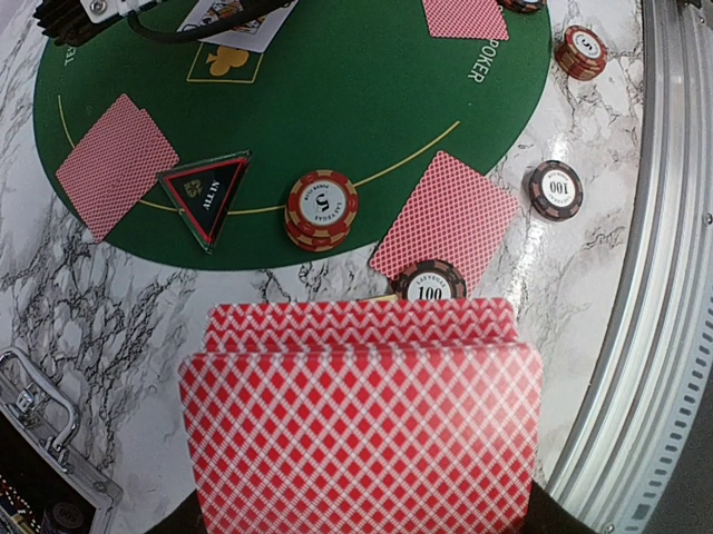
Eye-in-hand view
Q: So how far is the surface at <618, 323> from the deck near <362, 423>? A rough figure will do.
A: Approx. 248 millimetres
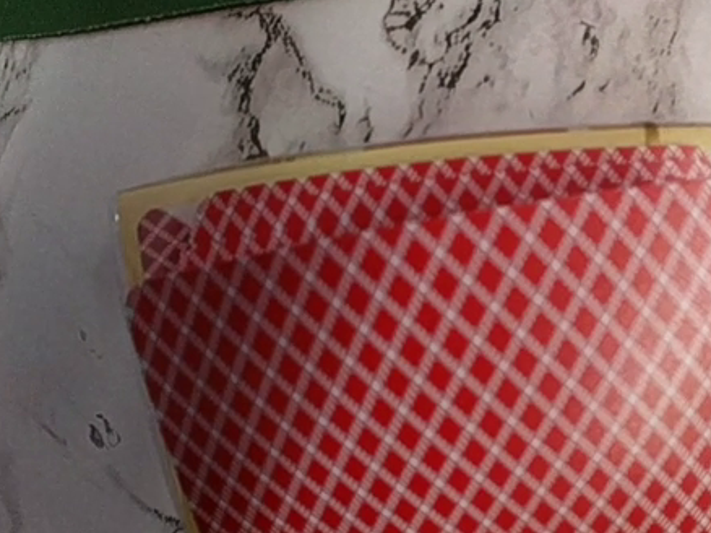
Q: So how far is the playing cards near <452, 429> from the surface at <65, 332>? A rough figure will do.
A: Approx. 82 millimetres
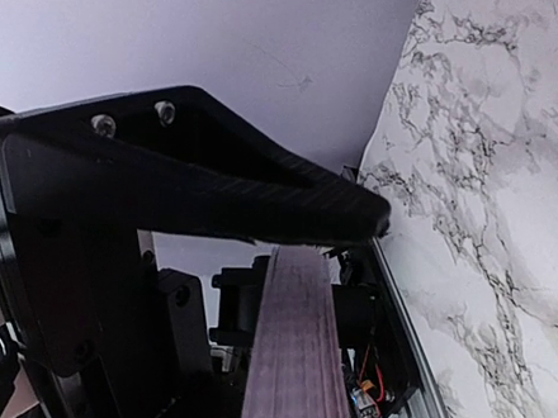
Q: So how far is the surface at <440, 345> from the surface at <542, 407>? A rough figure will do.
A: Approx. 113 millimetres
